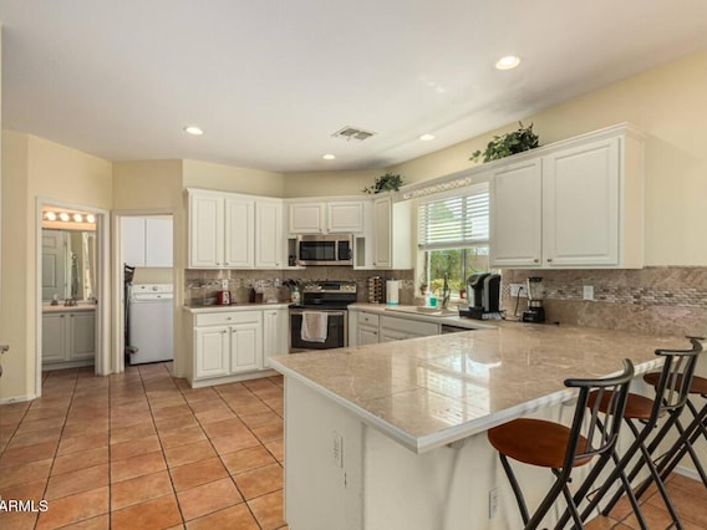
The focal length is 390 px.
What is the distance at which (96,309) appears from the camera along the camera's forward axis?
16.4ft

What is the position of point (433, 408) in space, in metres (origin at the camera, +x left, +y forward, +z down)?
(-0.25, 1.20, 0.45)

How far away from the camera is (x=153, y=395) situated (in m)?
4.15

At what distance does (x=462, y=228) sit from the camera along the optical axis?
4117 millimetres

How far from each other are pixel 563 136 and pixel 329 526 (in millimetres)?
3144

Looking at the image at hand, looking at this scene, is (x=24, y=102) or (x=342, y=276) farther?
(x=342, y=276)

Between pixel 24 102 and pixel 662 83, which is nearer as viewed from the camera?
pixel 662 83

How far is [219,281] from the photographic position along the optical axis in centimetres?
505

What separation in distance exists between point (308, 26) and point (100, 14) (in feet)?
3.59

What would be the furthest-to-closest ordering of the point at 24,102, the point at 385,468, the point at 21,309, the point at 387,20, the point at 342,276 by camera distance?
the point at 342,276 → the point at 21,309 → the point at 24,102 → the point at 387,20 → the point at 385,468

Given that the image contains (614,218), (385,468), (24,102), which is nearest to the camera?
(385,468)

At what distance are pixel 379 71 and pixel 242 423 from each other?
3.02 metres

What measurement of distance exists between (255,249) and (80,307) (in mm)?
2558

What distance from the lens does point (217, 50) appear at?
2.39 metres

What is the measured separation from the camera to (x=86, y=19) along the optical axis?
2103 mm

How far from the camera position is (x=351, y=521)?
4.51 ft

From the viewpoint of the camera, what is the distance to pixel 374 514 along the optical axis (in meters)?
1.34

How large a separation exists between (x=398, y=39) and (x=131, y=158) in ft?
12.7

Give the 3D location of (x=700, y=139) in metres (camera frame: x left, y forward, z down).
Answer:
(-2.16, 2.38, -0.78)

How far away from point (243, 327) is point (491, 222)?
3021mm

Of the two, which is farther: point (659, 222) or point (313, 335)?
point (313, 335)

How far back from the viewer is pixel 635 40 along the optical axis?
2.25 metres

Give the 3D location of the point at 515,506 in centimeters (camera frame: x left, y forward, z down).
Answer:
(-75, 177, 111)
